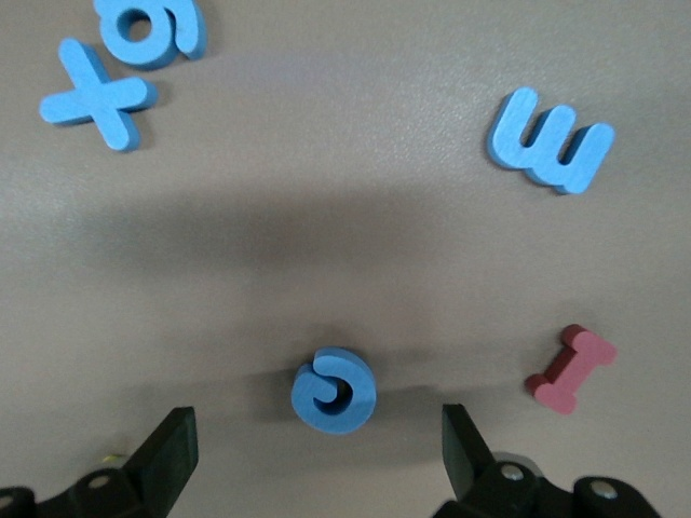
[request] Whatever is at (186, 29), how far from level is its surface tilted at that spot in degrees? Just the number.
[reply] 2
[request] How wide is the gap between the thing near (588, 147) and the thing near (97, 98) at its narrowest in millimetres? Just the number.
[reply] 115
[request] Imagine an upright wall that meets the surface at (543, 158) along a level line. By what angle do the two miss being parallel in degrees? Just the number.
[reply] 89
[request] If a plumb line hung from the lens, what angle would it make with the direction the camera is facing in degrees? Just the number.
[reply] 11
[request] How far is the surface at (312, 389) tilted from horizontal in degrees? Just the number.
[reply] 5
